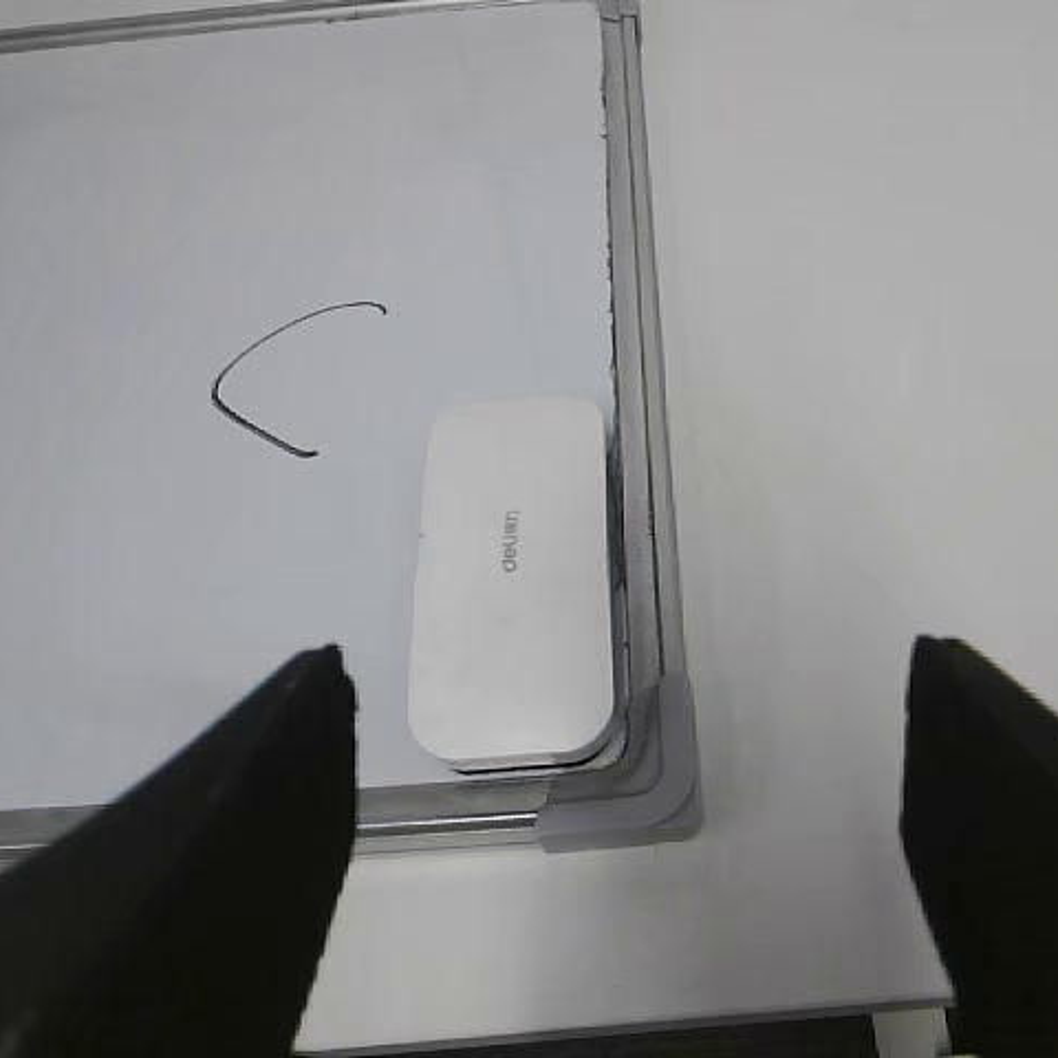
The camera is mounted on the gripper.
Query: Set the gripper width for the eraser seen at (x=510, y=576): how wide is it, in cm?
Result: I'd put it at 6.1 cm.
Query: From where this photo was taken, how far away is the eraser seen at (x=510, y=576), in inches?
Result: Roughly 13.1 in from the viewpoint.
